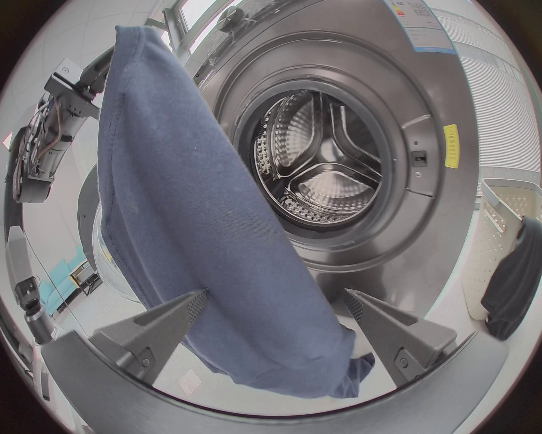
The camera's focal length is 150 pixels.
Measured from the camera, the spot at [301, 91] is 17 centimeters away.
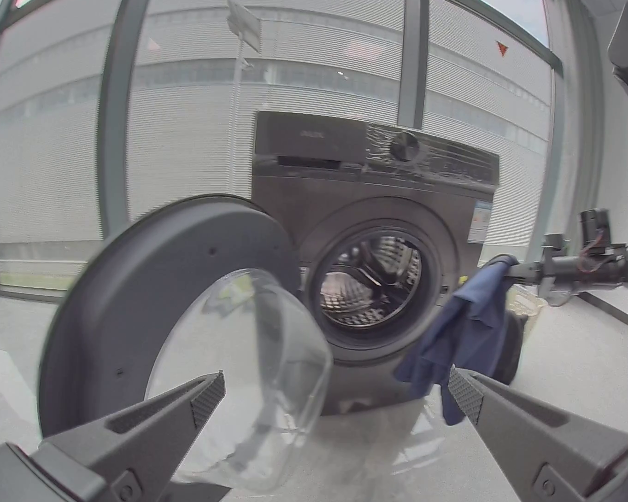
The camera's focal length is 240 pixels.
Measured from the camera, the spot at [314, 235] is 49 centimeters away.
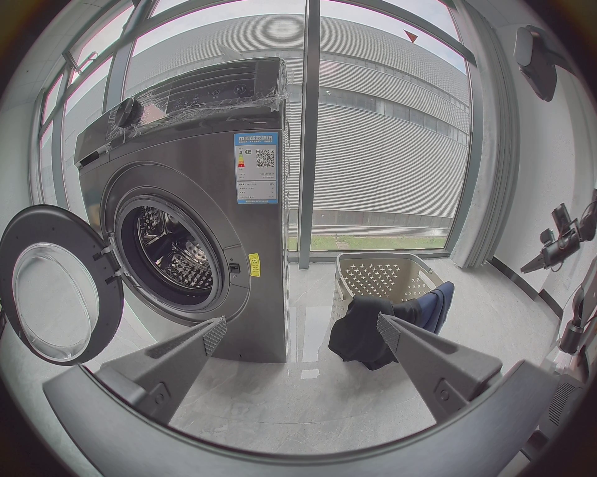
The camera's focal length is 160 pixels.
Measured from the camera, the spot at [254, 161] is 23 centimeters away.
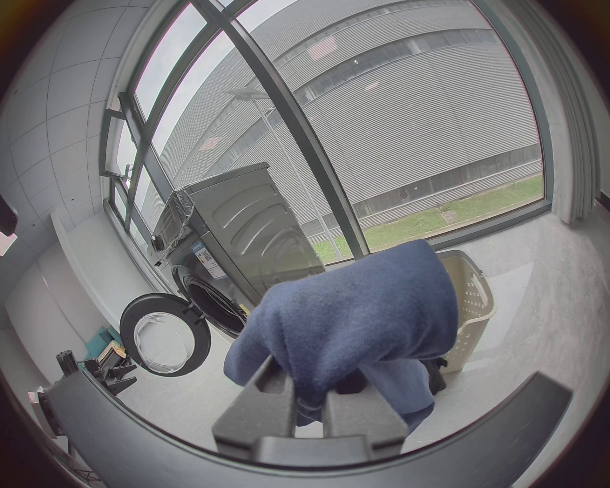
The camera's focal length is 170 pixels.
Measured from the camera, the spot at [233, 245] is 40 centimeters away.
